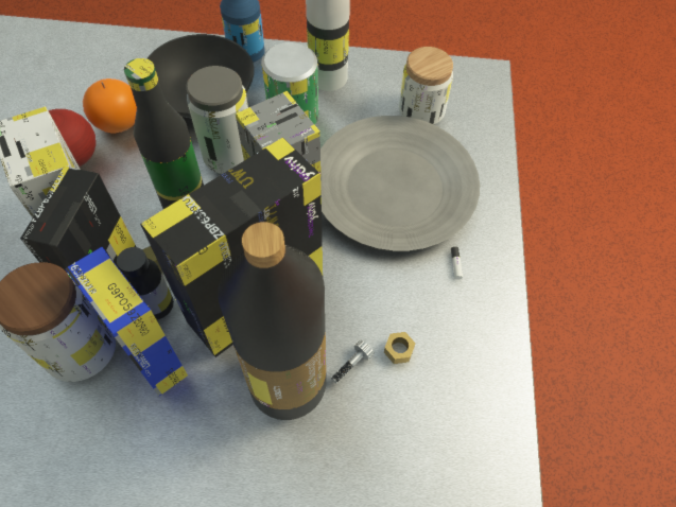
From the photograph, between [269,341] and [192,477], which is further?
[192,477]

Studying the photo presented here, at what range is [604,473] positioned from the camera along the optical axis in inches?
49.77

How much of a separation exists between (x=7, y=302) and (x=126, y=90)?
1.217 feet

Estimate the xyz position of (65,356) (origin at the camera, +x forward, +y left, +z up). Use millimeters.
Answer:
(665, 280, -107)

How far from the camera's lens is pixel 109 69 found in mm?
977

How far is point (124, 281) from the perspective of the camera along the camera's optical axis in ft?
1.948

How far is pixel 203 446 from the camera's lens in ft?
2.264

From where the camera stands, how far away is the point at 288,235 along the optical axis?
2.146 ft

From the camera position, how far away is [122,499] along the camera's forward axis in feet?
2.174

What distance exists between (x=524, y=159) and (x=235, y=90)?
111.3 centimetres

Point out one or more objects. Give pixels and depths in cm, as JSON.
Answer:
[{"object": "box", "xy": [127, 319], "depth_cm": 57.4}, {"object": "bolt", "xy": [360, 353], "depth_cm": 72.7}, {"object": "nut", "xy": [402, 339], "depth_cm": 74.3}, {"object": "bottle", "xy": [161, 136], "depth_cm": 71.2}]

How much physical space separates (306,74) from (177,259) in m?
0.373

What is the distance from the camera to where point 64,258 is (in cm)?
65.3

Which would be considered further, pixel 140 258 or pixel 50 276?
pixel 140 258

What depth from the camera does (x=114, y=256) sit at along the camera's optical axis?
2.478 ft

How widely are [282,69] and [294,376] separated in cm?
43.1

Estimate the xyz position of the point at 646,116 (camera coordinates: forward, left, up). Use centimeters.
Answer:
(177.4, -89.8, 40.0)

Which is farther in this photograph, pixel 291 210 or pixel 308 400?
pixel 308 400
